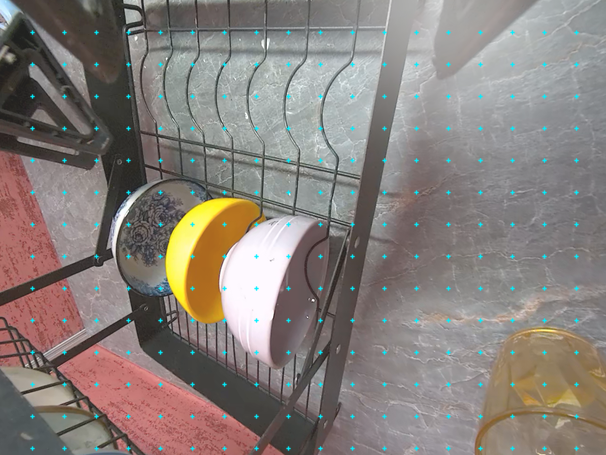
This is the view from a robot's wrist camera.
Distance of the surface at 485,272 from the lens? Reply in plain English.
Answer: Approximately 10 in.
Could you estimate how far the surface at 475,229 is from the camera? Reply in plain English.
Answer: Depth: 10 in.
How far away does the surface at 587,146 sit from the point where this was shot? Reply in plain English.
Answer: It's roughly 8 in from the lens.
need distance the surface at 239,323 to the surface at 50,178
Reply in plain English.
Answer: Around 22 in.
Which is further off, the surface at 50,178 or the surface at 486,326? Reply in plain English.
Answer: The surface at 50,178 is further.
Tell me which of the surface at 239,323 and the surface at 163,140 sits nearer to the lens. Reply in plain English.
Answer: The closer one is the surface at 239,323.
